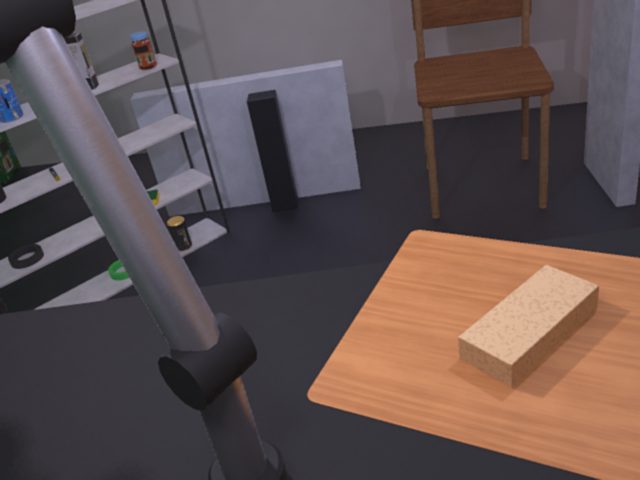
How much is the distance from the surface at (460, 103) to the box near (528, 324)?
1.60 m
How much is the distance from the surface at (221, 184) to the surface at (142, 221)?
2.25 m
How much is the distance from the surface at (202, 189) to the surface at (619, 180)?
1.56 m
How much is the distance from the surface at (481, 330) to the surface at (335, 211)?
1.91 m
